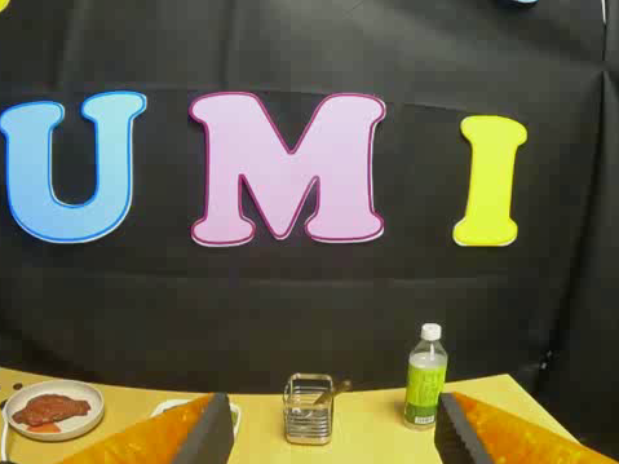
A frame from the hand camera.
For this image, is the camera closer to point (337, 325) or not, when compared with point (57, 423)? Reply YES or NO.

NO.

Please give distance of the green bottle @ (425, 379) from point (22, 166).

0.904m.

How much farther away does point (22, 166) sit than the green bottle @ (425, 379)?

0.118m.

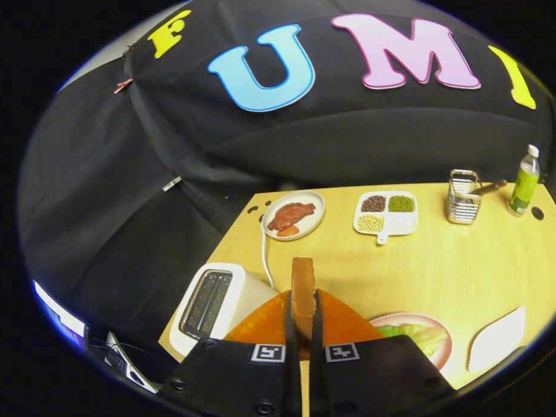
For this image, is the camera closer to the desk @ (457, 273) or not, when compared with point (460, 130)? Reply YES or NO.

YES.

Please give distance of the leafy greens @ (424, 338) from the toaster @ (213, 303).

0.350m.

How much farther away does point (210, 95) sit than the toaster @ (213, 303)?

0.308m.

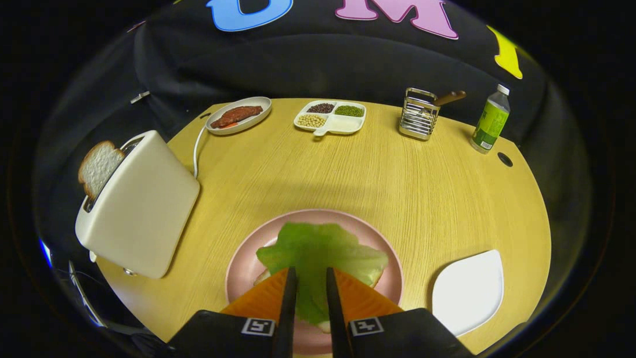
For this image, is the camera closer to the pink plate @ (242, 263) or not, when compared with point (197, 179)? Reply YES or NO.

YES.

Please give distance of point (297, 57) from the pink plate @ (242, 263).

0.646m.

How much farther away does point (297, 57) sit than point (325, 155)?

0.135m.

